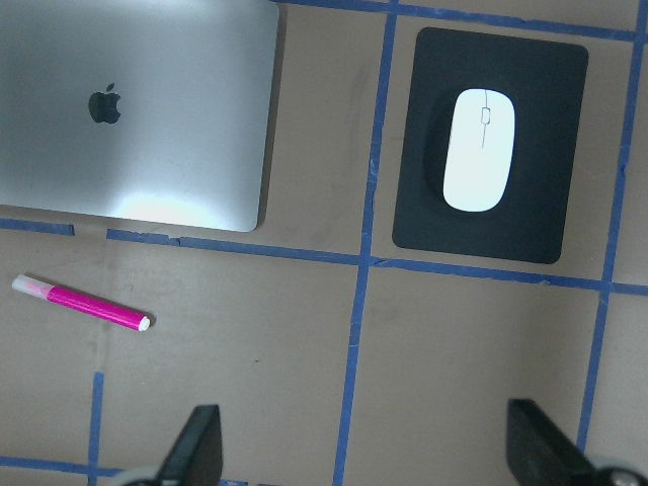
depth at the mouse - 42.6 centimeters.
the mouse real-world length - 11.3 centimeters.
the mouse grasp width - 5.9 centimeters.
